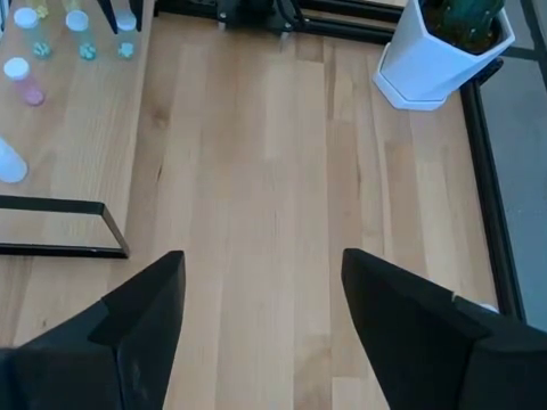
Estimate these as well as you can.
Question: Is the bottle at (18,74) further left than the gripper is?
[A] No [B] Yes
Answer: [B] Yes

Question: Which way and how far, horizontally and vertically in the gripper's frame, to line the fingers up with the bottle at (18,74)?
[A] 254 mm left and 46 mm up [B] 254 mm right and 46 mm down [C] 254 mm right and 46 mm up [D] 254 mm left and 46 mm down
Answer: [A] 254 mm left and 46 mm up

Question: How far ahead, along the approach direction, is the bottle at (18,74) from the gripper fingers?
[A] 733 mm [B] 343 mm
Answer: [B] 343 mm

